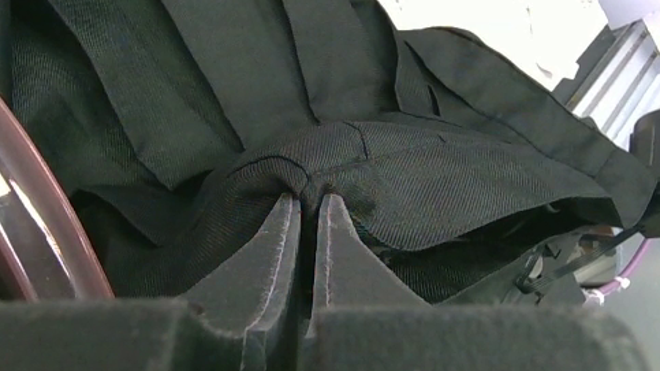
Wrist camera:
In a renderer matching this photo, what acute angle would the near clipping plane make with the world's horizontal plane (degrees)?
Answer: 35
